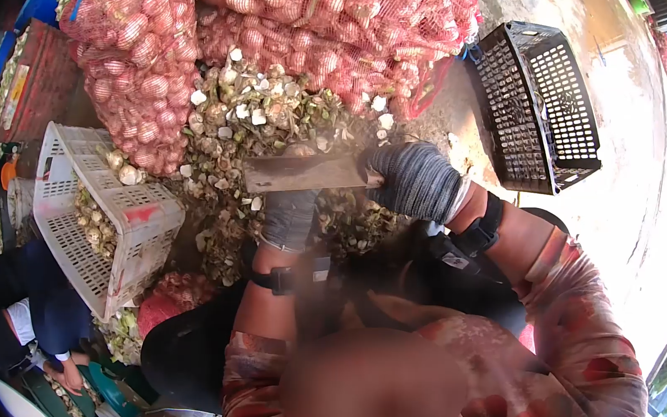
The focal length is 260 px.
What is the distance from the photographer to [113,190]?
46.2 centimetres

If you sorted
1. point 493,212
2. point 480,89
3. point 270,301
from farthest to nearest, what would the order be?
point 480,89, point 270,301, point 493,212

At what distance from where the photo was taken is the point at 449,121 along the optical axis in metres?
0.627

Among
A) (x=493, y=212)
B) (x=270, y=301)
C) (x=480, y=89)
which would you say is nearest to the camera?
(x=493, y=212)

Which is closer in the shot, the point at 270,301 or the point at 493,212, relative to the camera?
the point at 493,212

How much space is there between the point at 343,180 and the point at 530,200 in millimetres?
712

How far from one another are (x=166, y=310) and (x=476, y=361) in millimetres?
698

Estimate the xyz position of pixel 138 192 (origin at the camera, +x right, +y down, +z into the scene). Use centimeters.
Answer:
(-51.2, -4.3, 52.8)

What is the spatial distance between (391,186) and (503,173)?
551mm

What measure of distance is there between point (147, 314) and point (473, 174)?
96.4 cm

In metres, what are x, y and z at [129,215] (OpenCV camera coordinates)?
(-0.443, 0.015, 0.426)

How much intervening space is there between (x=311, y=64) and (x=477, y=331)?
1.815 ft

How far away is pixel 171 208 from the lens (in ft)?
2.042

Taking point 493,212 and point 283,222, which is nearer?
point 493,212

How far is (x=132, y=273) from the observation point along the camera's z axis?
50.8cm

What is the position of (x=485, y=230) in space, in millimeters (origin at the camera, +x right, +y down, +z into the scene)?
(163, 24, 241)

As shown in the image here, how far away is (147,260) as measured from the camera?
570 mm

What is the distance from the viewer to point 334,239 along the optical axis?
2.036ft

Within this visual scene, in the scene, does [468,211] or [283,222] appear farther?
[283,222]

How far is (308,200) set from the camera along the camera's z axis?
0.301 meters

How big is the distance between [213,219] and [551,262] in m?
0.728

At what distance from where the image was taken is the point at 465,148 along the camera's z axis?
24.89 inches

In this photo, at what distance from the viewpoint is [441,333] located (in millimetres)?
222
